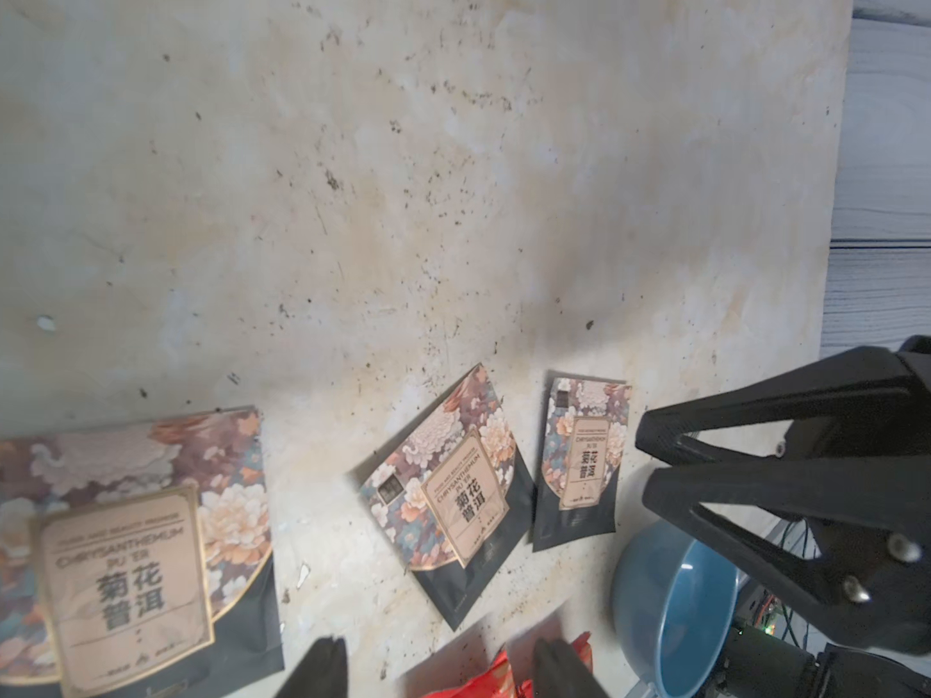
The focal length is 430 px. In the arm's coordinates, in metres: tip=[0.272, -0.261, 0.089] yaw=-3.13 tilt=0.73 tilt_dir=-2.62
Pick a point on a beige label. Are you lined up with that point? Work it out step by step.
Beige label: pixel (91, 551)
Going straight down, the gripper lands at: (299, 534)
Gap right in the image ≈ -0.059 m
Gap up in the image ≈ 0.011 m, after correcting for the viewing angle (in raw pixels, the point is below the landing spot)
Image right, in the arm's axes = (cos(yaw), sin(yaw)) = (cos(-3.13), sin(-3.13)) = (-1.000, -0.012)
Image up, in the arm's axes = (-sin(yaw), cos(yaw)) = (0.012, -1.000)
Move = gap right × image right + gap up × image up = -0.059 × (-1.000, -0.012) + 0.011 × (0.012, -1.000) = (0.059, -0.010) m
New position = tip + move = (0.272, -0.261) + (0.059, -0.010) = (0.331, -0.271) m
Length of the move = √(0.059² + (-0.010)²) = 0.060 m
Lined up (within 0.02 m)? 0.060 ≥ 0.02, so no
